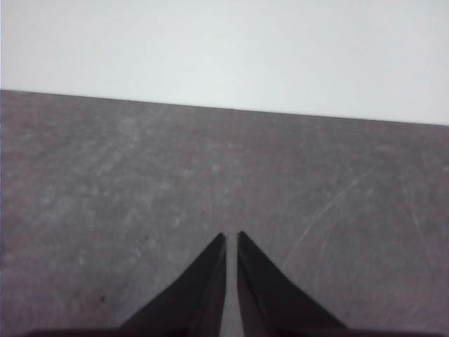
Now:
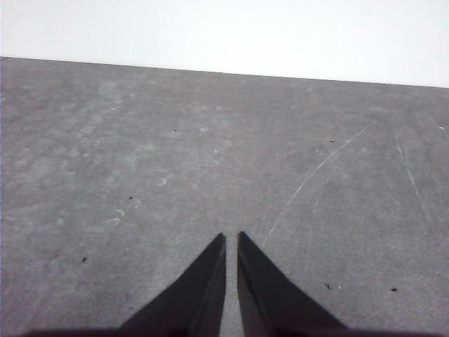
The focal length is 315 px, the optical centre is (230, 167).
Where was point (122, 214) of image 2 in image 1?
[138, 254]
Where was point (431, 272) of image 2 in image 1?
[433, 320]
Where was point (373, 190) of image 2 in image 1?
[378, 234]
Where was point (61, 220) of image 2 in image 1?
[82, 260]
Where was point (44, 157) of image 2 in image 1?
[67, 195]
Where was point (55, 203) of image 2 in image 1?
[77, 242]
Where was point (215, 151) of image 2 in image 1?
[226, 190]
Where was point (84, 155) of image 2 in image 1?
[104, 194]
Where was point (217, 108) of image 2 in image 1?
[229, 146]
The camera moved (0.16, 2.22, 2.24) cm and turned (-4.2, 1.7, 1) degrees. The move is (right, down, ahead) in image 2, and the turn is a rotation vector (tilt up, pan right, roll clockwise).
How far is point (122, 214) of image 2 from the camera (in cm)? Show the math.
Same point in image 1: (138, 254)
Lens distortion: small
Without the rotation = (138, 254) rotated by (4.2, -1.7, -1) degrees = (131, 232)
Parallax in y = 232 - 214 = 18 px
Pixels from centre = 232 - 167 = 65 px
Depth = (focal length * move down - pixels from centre * move ahead) / parallax = (315 * 2.22 - 65 * 2.24) / 18 = (699.3 - 145.6) / 18 = 553.7 / 18 = 30.8 cm
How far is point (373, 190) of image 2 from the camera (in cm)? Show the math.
Same point in image 1: (378, 234)
Lens distortion: small
Without the rotation = (378, 234) rotated by (4.2, -1.7, -1) degrees = (366, 207)
Parallax in y = 207 - 190 = 17 px
Pixels from centre = 207 - 167 = 40 px
Depth = (focal length * move down - pixels from centre * move ahead) / parallax = (315 * 2.22 - 40 * 2.24) / 17 = (699.3 - 89.6) / 17 = 609.7 / 17 = 35.9 cm
